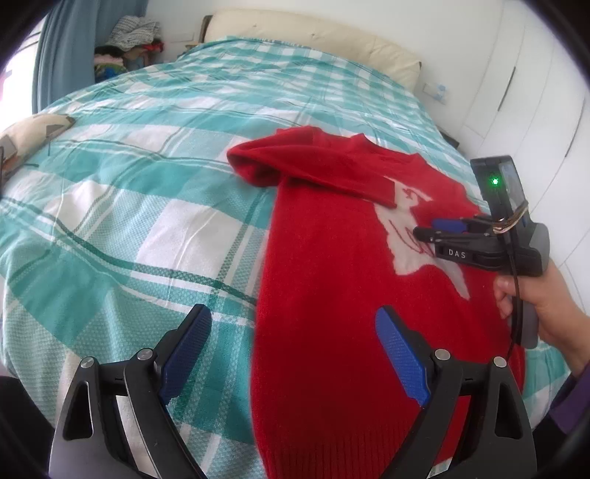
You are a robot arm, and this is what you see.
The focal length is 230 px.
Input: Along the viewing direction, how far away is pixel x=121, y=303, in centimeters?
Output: 11.5 cm
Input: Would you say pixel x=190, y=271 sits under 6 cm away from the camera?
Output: no
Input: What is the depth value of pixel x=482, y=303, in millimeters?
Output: 180 mm
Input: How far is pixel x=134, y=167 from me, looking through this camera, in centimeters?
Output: 21.8 cm
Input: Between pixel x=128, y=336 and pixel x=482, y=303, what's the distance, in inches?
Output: 12.5 in
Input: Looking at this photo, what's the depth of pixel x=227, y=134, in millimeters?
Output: 305 mm
